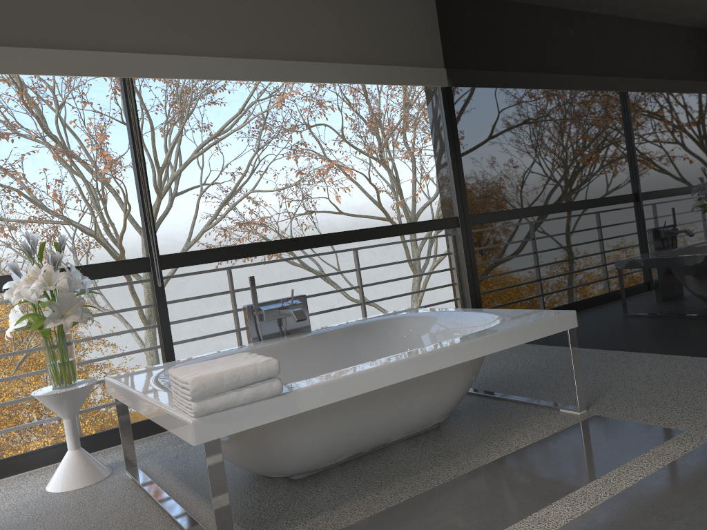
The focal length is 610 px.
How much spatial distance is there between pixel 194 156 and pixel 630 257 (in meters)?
14.4

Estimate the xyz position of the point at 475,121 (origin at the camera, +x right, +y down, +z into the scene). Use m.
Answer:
(0.99, -1.12, 4.97)

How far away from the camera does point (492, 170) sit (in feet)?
16.0

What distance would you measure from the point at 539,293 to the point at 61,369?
10.9ft

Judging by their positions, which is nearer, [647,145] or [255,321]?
[255,321]

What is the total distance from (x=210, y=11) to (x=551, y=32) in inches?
92.0

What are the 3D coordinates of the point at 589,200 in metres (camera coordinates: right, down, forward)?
(1.62, -0.40, 4.20)

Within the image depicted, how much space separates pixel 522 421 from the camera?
3.01 meters

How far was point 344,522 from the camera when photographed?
7.21 feet

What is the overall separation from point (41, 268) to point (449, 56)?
3.60 metres

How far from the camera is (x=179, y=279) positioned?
5298mm

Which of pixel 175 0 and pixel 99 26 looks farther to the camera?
pixel 175 0

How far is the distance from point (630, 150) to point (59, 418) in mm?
5803

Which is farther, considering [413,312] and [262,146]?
[262,146]

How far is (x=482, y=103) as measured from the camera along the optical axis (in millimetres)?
4886

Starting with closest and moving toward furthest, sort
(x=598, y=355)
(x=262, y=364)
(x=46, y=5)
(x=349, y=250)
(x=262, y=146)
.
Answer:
(x=262, y=364) → (x=46, y=5) → (x=598, y=355) → (x=349, y=250) → (x=262, y=146)

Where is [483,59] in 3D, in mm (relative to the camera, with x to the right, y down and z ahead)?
(1023, -1572, 4812)

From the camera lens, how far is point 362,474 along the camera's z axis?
8.60 feet

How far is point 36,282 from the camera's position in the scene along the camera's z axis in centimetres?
286

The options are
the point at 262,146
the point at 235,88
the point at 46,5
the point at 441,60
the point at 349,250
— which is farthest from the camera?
the point at 262,146

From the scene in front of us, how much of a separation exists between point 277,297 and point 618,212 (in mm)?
3052

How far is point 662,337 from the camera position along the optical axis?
12.8 feet

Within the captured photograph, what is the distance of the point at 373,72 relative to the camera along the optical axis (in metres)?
4.75
